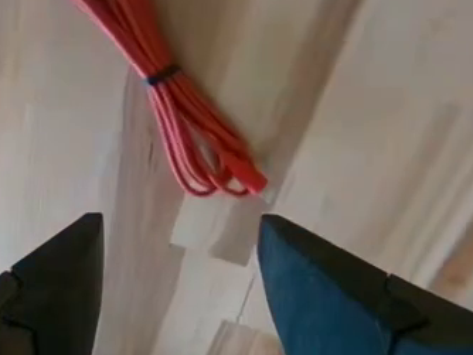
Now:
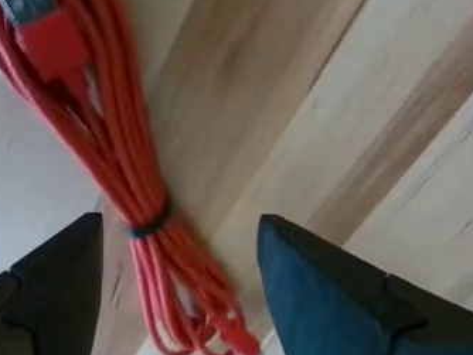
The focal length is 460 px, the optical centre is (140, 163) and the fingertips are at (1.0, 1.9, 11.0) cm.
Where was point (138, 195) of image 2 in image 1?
[149, 54]
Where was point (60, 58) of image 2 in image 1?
out of view
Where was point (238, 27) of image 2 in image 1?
out of view
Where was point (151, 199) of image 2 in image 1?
[159, 56]
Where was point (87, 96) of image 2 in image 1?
out of view
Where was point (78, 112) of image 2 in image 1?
out of view
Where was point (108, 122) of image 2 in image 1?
out of view
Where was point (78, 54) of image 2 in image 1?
out of view
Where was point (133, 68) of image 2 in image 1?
out of view
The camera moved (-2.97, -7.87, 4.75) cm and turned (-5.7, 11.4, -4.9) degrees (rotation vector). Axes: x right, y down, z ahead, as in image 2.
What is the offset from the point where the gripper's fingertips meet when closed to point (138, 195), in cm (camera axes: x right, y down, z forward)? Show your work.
In image 1: (149, 54)
Lens distortion: small
Corrected for the turn = (149, 54) rotated by (5.7, -11.4, 4.9) degrees = (67, 0)
Disparity in y = 0 - 195 = -195 px
Pixels from centre = 0 - 163 = -163 px
Depth = (focal length * move down - pixels from centre * move ahead) / disparity = (460 * (-7.87) - (-163) * 4.75) / (-195) = (-3620.2 - (-774.25)) / (-195) = -2845.95 / (-195) = 14.6 cm
Right of the camera = (x - centre x) * depth / focal length = (138 - 140) * 14.6 / 460 = -0.1 cm
Down from the camera = (y - centre y) * depth / focal length = (195 - 163) * 14.6 / 460 = 1.0 cm
Offset = (right, down, depth) - fingertips = (-0.1, 1.0, 14.6) - (1.0, 1.9, 11.0) = (-1.1, -0.9, 3.6) cm
Would the fingertips close on that exact spot? no
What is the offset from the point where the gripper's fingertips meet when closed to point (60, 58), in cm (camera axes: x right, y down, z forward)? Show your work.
In image 1: out of view, so can't triangulate
Depth by eye ≈ 12.1 cm
Right of the camera = (x - centre x) * depth / focal length = (60 - 140) * 12.1 / 460 = -2.1 cm
Down from the camera = (y - centre y) * depth / focal length = (58 - 163) * 12.1 / 460 = -2.8 cm
Offset = (right, down, depth) - fingertips = (-2.1, -2.8, 12.1) - (1.0, 1.9, 11.0) = (-3.1, -4.7, 1.1) cm
Would the fingertips close on that exact spot? no
